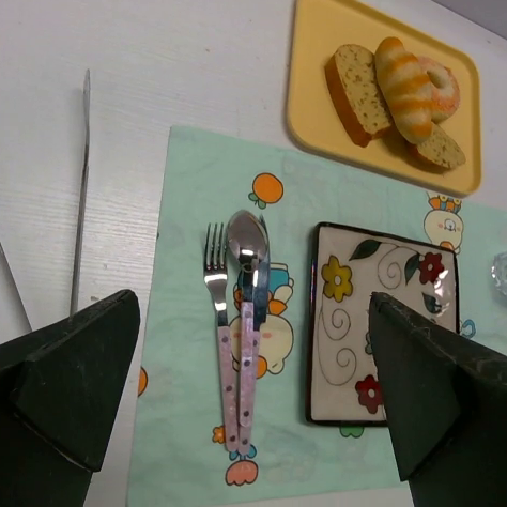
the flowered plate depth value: 47.7 cm
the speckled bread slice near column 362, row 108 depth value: 49.5 cm
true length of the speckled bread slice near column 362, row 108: 11.9 cm
